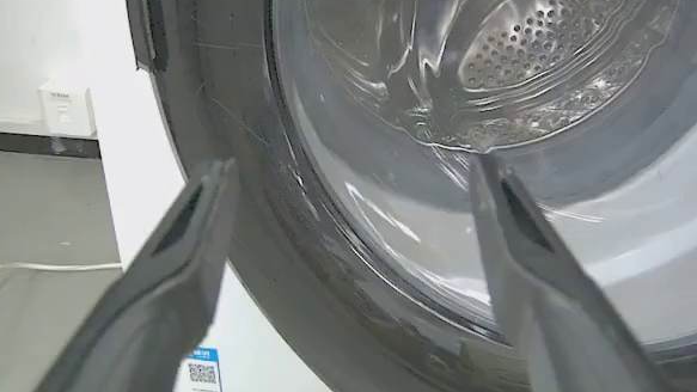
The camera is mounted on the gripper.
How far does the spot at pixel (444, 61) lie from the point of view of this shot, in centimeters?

43.7 cm, roughly.

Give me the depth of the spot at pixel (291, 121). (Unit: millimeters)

Around 411 mm.

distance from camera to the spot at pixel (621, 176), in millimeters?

It's 451 mm away.

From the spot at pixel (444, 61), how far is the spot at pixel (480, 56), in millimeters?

The distance is about 27 mm.

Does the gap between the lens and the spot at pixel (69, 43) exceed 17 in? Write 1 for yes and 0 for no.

1

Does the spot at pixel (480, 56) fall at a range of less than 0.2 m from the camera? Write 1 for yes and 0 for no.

0

